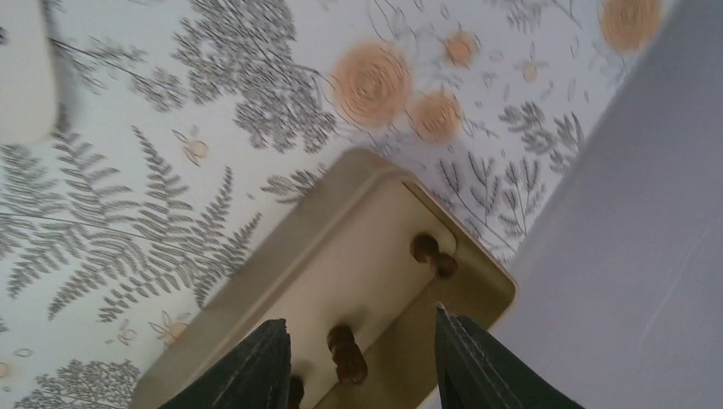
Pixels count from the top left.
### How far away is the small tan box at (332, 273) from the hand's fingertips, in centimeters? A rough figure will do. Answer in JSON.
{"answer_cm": 12}

